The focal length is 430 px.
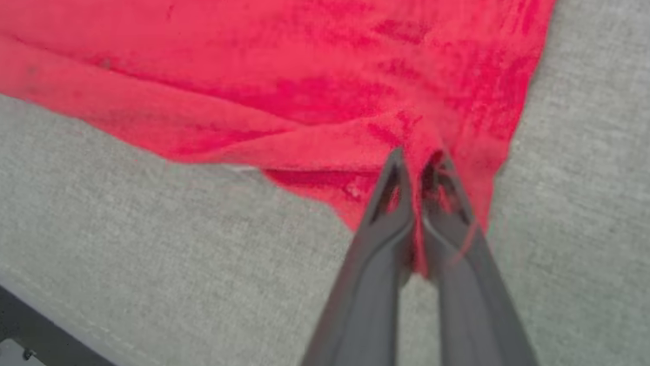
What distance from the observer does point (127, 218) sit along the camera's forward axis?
183 mm

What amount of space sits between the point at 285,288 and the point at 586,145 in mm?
113

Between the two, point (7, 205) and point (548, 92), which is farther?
point (7, 205)

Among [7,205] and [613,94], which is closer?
[613,94]

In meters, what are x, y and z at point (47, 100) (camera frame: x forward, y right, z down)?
(0.200, -0.115, -0.035)

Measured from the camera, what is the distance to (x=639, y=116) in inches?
4.85

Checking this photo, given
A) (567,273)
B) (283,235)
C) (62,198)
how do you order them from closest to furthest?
(567,273) → (283,235) → (62,198)

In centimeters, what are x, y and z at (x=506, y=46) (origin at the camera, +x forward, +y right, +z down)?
(14.0, 6.4, -4.9)

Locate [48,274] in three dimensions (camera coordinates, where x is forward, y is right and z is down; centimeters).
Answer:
(19.6, -10.8, 3.6)

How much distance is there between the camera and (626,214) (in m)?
0.122

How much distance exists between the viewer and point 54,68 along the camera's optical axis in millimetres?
201

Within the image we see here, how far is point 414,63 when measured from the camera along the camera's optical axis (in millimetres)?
150

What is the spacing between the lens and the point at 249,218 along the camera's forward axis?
163mm

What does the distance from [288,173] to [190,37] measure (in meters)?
0.074

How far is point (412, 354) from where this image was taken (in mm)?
138

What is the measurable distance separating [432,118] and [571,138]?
0.048 metres

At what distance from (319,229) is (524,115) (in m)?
0.081

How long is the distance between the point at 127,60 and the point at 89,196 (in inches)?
2.25

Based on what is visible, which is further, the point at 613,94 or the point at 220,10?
the point at 220,10

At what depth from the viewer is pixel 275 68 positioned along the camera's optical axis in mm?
168

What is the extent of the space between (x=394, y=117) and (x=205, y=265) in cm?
8.7

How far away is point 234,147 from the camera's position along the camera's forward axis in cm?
16.6

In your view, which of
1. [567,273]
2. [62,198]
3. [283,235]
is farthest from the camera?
[62,198]
